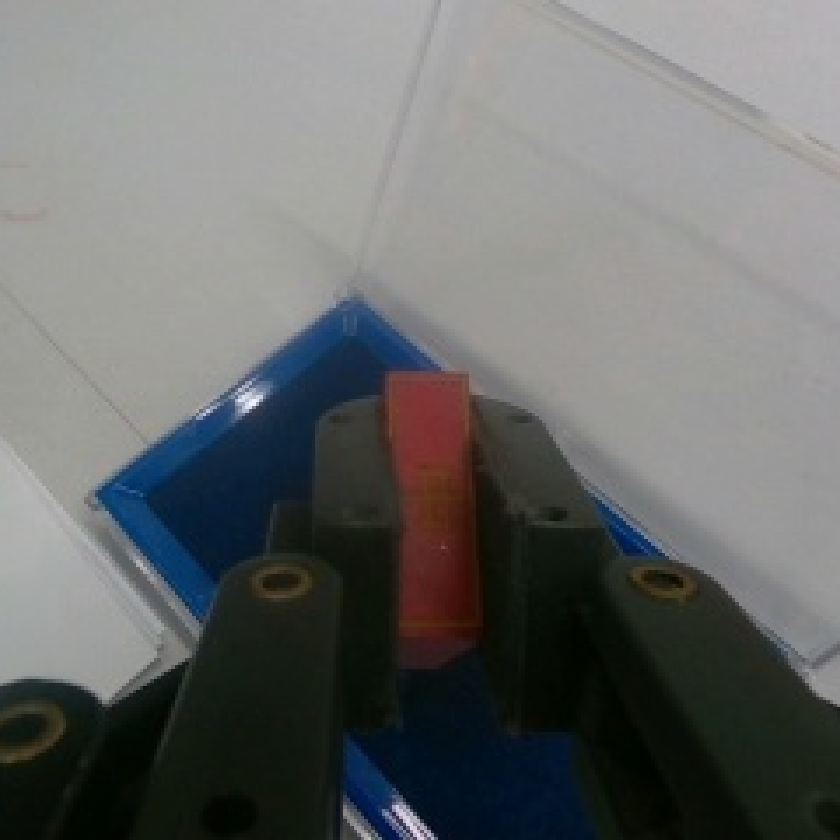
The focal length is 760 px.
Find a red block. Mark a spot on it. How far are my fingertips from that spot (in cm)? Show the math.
Where the fingertips would meet: pixel (415, 463), depth ≈ 11.2 cm
Red block: pixel (425, 400), depth ≈ 10.4 cm
Forward = object depth − fingertip depth = 10.4 − 11.2 = -0.8 cm
Right of the fingertips ≈ 0.1 cm
Down from the fingertips ≈ -0.9 cm
Total distance = √(forward² + right² + down²) = √((-0.8)² + 0.1² + (-0.9)²) = 1.2 cm
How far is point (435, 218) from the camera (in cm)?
23.5
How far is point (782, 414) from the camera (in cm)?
19.7
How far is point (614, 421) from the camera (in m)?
0.20
